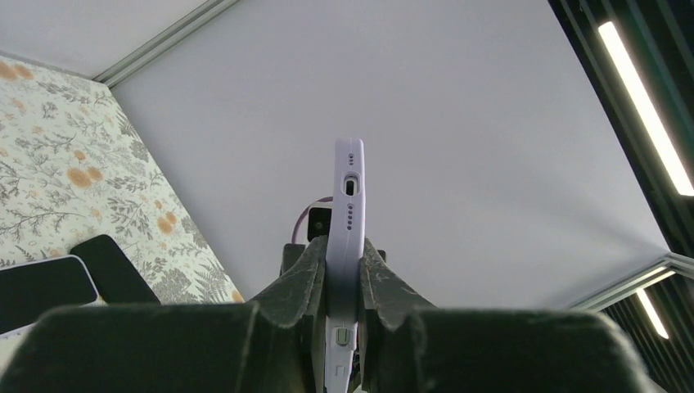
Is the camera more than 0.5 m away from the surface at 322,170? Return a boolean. true
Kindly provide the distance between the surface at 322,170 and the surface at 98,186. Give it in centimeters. The 3D distance between the surface at 322,170 and the surface at 98,186 comes to 44.3 cm.
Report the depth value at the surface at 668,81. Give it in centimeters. The surface at 668,81 sits 196.6 cm from the camera.
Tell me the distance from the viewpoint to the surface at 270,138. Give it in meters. From the lens, the surface at 270,138 is about 0.834 m away.
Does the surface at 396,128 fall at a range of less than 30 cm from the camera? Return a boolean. false
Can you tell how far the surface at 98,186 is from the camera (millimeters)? In camera coordinates, the surface at 98,186 has a depth of 613 mm.
